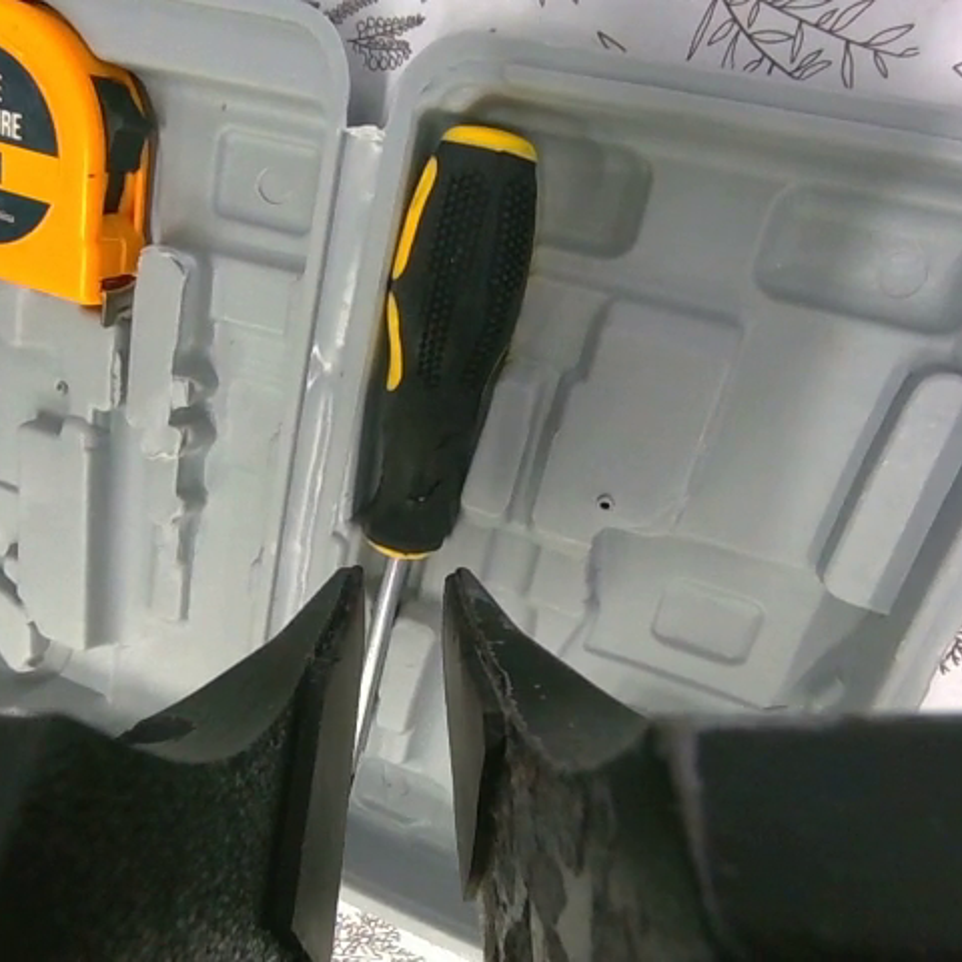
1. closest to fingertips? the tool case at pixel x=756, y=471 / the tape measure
tool case
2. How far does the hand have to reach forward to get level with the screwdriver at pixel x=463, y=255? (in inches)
1.7
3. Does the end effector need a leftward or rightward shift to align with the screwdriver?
right
